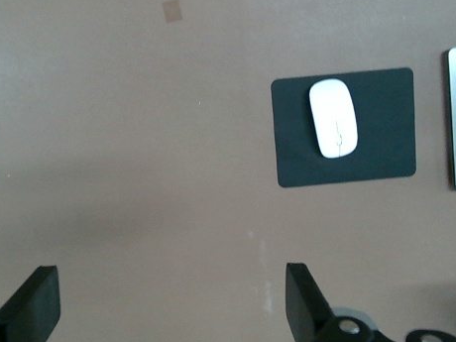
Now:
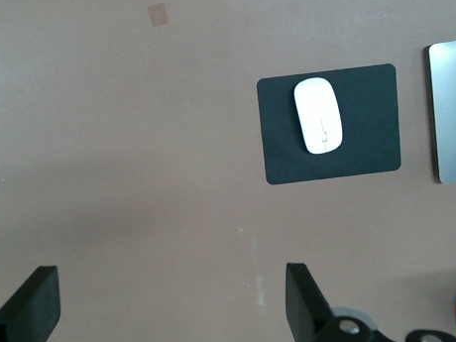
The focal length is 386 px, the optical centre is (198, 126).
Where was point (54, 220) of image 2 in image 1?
[59, 219]
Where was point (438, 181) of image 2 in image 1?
[454, 189]
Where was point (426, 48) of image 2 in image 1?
[445, 52]
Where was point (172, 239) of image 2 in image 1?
[180, 241]
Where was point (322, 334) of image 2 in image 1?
on the gripper
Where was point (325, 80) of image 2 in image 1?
[341, 82]
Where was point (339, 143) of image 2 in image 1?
[354, 147]
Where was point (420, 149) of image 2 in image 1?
[436, 155]
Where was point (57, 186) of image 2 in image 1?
[63, 184]
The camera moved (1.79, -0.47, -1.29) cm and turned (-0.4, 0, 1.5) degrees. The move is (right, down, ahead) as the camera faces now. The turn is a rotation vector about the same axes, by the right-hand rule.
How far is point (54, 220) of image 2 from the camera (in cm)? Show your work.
In image 1: (59, 219)
Lens distortion: small
With the camera's turn undone = (59, 219) rotated by (0.4, 0, -1.5) degrees = (62, 220)
Parallax in x = 62 - 54 = 8 px, too small to triangulate
Depth by eye ≈ 59.8 cm
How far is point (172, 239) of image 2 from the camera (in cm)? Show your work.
In image 1: (180, 241)
Lens distortion: small
With the camera's turn undone = (180, 241) rotated by (0.4, 0, -1.5) degrees = (183, 239)
Parallax in x = 183 - 172 = 11 px
Pixels from centre = 183 - 198 = -15 px
Depth = (focal length * move right - pixels from centre * move ahead) / parallax = (386 * 1.79 - (-15) * (-1.29)) / 11 = (690.94 - 19.35) / 11 = 671.59 / 11 = 61.1 cm
